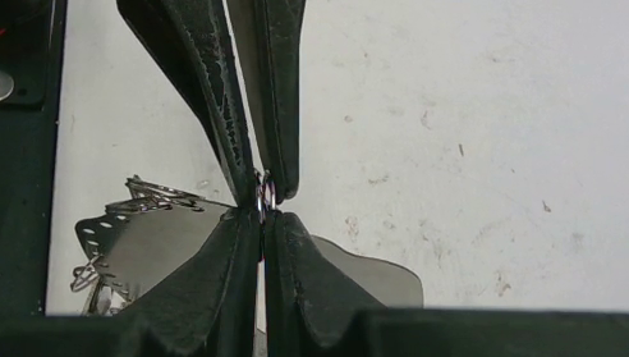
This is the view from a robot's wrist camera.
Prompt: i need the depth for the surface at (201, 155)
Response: Roughly 432 millimetres

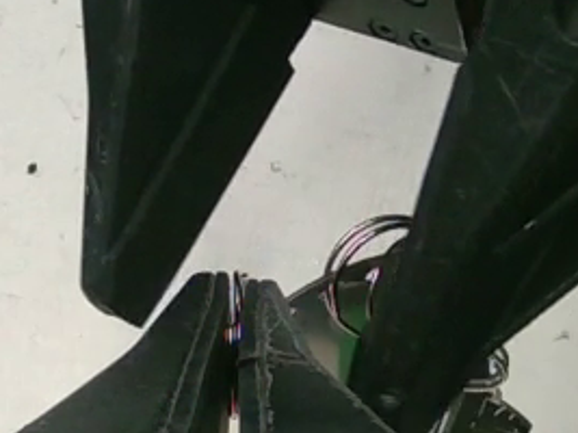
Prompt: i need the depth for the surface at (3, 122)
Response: Roughly 488 millimetres

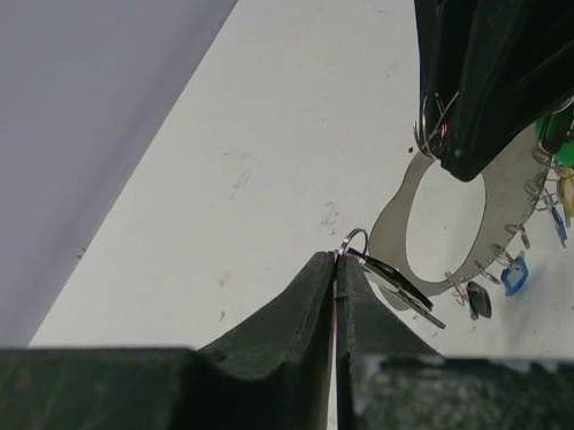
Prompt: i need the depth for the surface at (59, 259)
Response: Roughly 738 millimetres

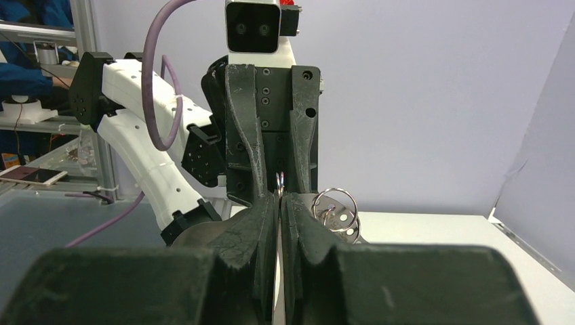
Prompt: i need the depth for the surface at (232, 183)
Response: Roughly 215 millimetres

